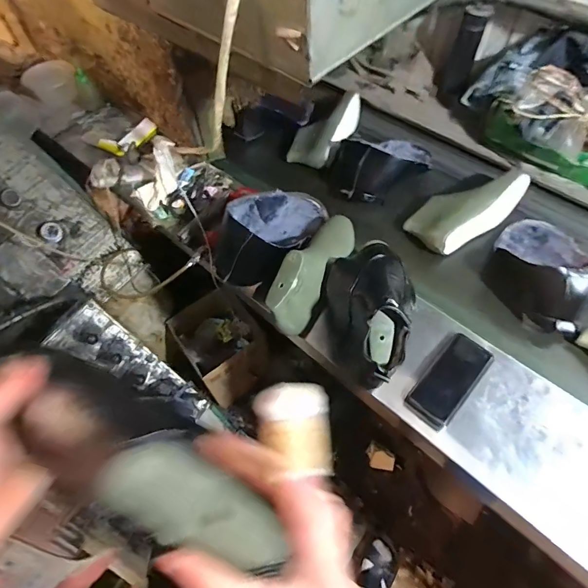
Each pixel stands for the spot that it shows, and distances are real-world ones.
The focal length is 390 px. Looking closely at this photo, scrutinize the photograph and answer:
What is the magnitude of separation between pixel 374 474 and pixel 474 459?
0.81m

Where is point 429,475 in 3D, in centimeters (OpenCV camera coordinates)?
(45.0, 60.1, 129.2)

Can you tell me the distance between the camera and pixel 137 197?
0.95 m

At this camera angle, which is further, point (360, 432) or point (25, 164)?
point (360, 432)

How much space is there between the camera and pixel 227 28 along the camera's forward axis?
561 mm

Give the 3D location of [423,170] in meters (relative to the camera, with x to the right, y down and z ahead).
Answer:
(0.313, -0.298, 0.941)

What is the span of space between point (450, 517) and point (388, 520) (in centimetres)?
19.8

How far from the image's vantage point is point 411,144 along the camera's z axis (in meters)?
1.06

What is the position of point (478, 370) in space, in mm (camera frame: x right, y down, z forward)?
(328, 136, 692)

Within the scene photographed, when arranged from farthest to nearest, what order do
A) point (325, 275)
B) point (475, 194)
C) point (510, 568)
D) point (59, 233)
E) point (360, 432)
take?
point (360, 432), point (510, 568), point (59, 233), point (475, 194), point (325, 275)

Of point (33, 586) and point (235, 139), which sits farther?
point (235, 139)

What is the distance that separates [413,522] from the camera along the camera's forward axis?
1257 millimetres

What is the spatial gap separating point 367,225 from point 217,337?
81.2 cm

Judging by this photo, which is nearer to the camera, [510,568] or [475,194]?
[475,194]

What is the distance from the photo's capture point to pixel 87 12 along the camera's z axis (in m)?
1.08

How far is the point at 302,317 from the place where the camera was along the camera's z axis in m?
0.70

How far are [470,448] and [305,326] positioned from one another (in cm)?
34.2

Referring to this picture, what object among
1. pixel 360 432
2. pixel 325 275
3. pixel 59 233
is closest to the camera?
pixel 325 275

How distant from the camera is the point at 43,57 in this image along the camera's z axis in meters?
2.11

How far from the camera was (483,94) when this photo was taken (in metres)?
1.01

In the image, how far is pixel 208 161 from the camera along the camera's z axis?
3.387 ft

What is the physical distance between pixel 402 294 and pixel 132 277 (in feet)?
2.60

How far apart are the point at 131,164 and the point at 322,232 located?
628mm
